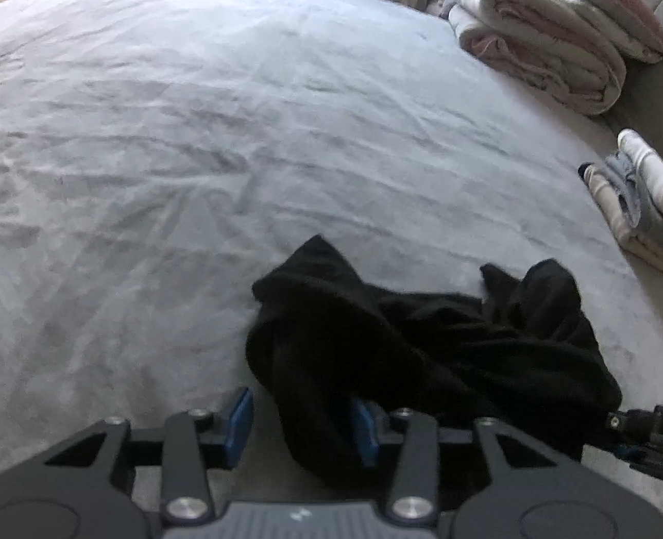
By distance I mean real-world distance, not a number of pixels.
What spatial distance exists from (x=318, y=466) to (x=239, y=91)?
1.206ft

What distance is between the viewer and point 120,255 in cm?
20.4

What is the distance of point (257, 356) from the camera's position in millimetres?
169

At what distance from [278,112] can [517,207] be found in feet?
0.87

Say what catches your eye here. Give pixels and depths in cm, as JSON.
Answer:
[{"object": "grey bed", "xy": [150, 148], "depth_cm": 27.6}]

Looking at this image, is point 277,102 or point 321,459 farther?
point 277,102

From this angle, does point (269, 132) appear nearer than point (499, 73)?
Yes

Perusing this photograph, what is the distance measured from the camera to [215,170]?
0.28 metres

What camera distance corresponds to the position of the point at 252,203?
0.860 feet

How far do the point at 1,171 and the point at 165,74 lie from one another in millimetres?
221

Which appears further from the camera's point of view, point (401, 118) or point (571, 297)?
point (401, 118)

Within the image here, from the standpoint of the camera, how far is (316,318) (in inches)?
5.96

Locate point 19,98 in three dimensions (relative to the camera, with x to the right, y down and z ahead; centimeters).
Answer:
(-34.2, -20.6, 29.3)

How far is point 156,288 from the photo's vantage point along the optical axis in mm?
197

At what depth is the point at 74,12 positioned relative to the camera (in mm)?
540

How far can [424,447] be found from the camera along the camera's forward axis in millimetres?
80

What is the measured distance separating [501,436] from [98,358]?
176mm

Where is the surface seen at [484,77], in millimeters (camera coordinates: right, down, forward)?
(334, -417, 708)
